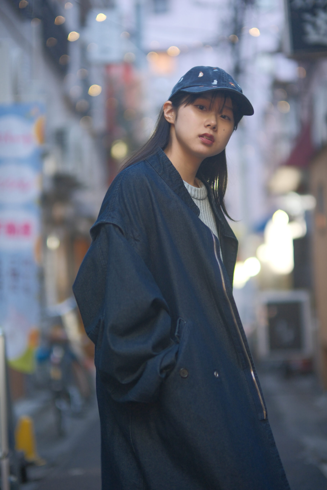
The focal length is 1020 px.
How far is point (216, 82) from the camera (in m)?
2.411
